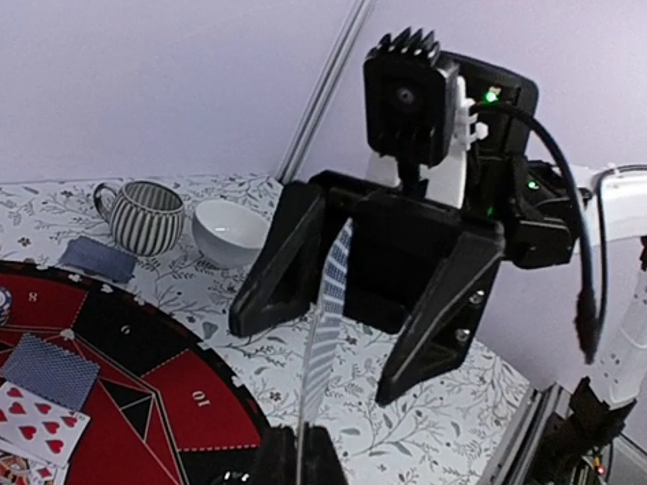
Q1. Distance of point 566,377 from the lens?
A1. 0.781 m

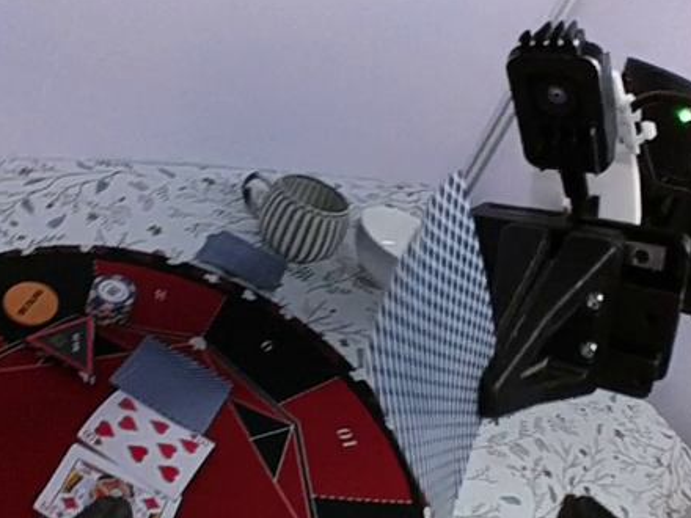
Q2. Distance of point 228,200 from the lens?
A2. 0.660 m

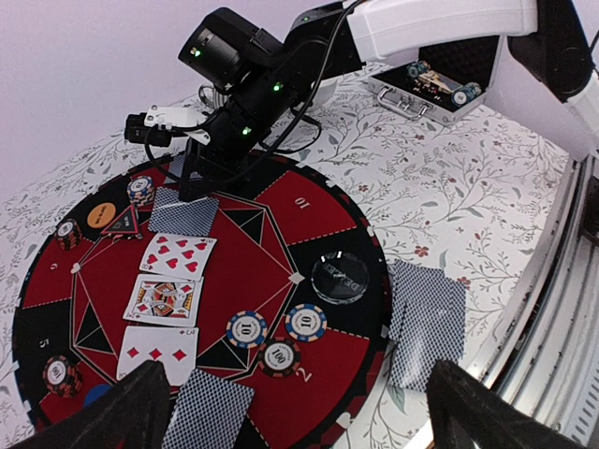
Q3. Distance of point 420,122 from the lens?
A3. 0.547 m

